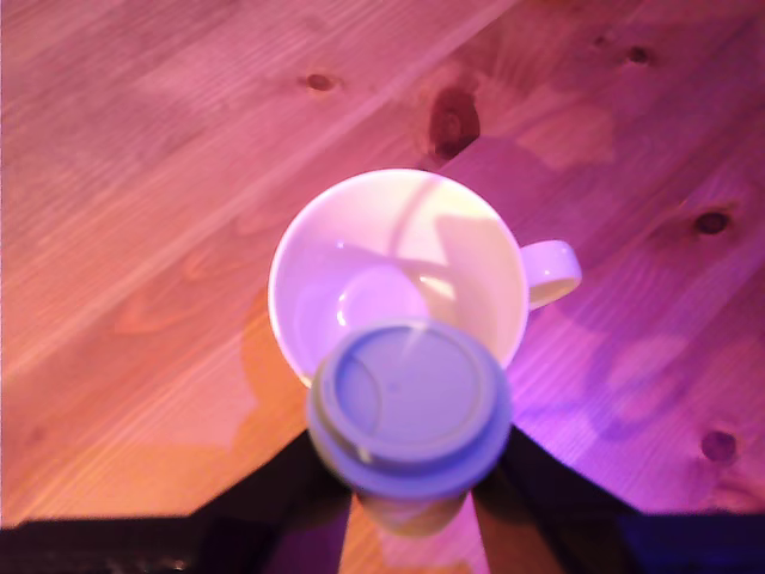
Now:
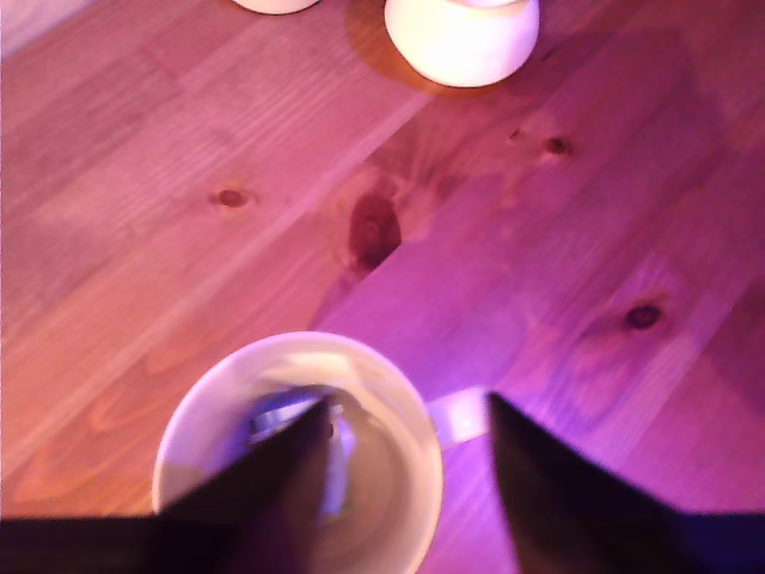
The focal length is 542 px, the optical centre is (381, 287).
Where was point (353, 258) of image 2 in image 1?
[432, 147]
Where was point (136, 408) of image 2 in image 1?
[227, 262]
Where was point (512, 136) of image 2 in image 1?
[595, 43]
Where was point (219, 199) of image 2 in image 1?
[307, 82]
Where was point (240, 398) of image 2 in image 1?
[340, 234]
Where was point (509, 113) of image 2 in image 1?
[595, 20]
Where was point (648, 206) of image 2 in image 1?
[726, 120]
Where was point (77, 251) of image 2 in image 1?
[175, 119]
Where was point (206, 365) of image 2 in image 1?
hidden
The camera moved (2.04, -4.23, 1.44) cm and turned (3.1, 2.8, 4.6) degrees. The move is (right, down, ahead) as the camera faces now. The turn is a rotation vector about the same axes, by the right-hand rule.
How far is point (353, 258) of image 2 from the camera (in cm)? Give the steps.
Match in image 1: (432, 147)
Lens distortion: small
Without the rotation = (432, 147) rotated by (-3.1, -2.8, -4.6) degrees = (395, 176)
Parallax in y = 176 - 258 = -82 px
Pixels from centre = 176 - 287 = -111 px
Depth = (focal length * move down - pixels from centre * move ahead) / parallax = (542 * (-4.23) - (-111) * 1.44) / (-82) = (-2292.66 - (-159.84)) / (-82) = -2132.82 / (-82) = 26.0 cm
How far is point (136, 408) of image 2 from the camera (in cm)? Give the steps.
Match in image 1: (227, 262)
Lens distortion: small
Without the rotation = (227, 262) rotated by (-3.1, -2.8, -4.6) degrees = (198, 305)
Parallax in y = 305 - 408 = -103 px
Pixels from centre = 305 - 287 = 18 px
Depth = (focal length * move down - pixels from centre * move ahead) / parallax = (542 * (-4.23) - 18 * 1.44) / (-103) = (-2292.66 - 25.92) / (-103) = -2318.58 / (-103) = 22.5 cm
